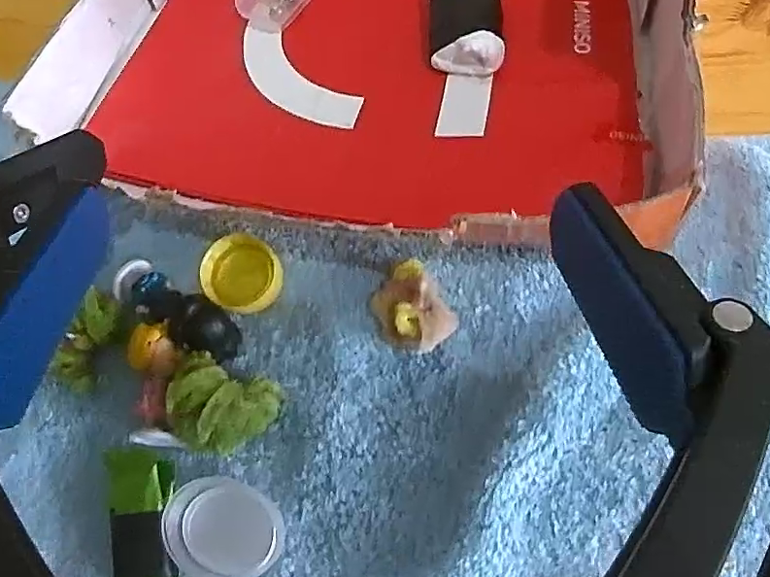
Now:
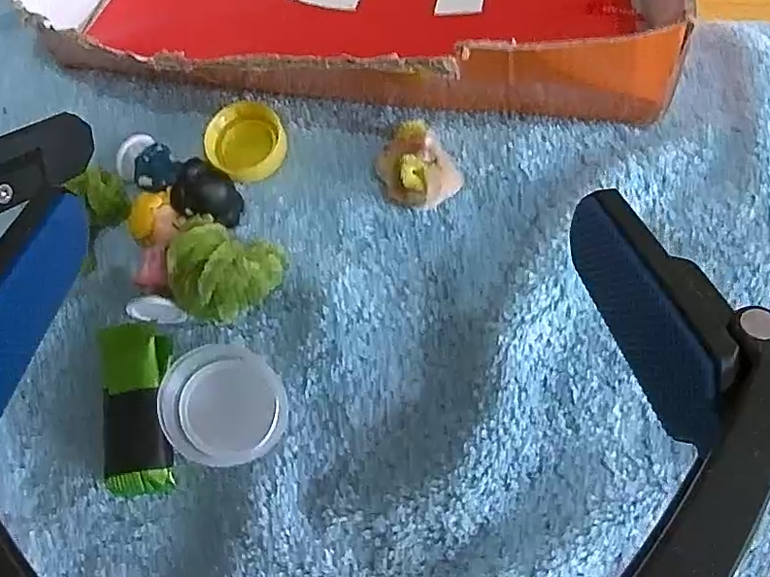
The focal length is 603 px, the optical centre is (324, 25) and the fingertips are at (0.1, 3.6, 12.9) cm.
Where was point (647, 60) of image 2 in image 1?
[650, 220]
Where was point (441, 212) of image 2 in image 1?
[435, 354]
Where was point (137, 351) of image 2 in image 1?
[141, 475]
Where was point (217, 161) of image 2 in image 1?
[212, 294]
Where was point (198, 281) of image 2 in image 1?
[197, 422]
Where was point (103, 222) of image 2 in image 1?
[103, 347]
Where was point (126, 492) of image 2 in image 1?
out of view
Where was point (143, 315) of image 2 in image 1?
[145, 441]
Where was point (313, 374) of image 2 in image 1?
[309, 504]
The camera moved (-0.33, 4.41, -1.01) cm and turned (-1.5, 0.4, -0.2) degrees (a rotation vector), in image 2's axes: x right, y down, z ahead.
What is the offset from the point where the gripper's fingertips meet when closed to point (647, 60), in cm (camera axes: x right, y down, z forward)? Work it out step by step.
Same point in image 1: (650, 220)
Lens distortion: too large to triangulate
Depth ≈ 16.7 cm
Right of the camera ≈ 10.0 cm
Down from the camera ≈ 1.1 cm
Offset = (right, down, depth) − fingertips = (10.0, 1.1, 16.7) − (0.1, 3.6, 12.9) = (9.9, -2.5, 3.8) cm
Is that point where the fingertips would close? no
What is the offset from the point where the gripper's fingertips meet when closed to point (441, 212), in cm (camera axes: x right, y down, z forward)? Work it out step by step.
Same point in image 1: (435, 354)
Lens distortion: too large to triangulate
Depth ≈ 19.5 cm
Right of the camera ≈ 4.0 cm
Down from the camera ≈ 6.4 cm
Offset = (right, down, depth) − fingertips = (4.0, 6.4, 19.5) − (0.1, 3.6, 12.9) = (3.9, 2.8, 6.6) cm
Is that point where the fingertips would close? no
